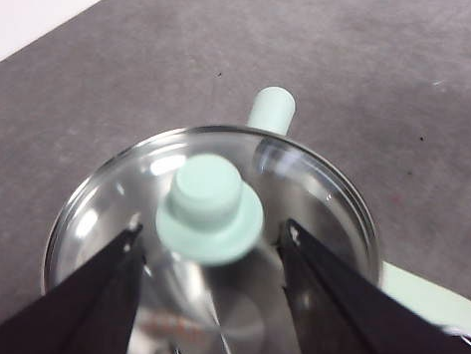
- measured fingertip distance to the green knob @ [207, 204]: 6.4 cm.
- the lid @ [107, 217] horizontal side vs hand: Left.
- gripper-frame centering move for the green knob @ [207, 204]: Left: 0.3 cm, down: 2.5 cm.
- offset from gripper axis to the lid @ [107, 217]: Left: 6.0 cm, down: 6.4 cm.
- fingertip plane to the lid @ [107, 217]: 11.3 cm.
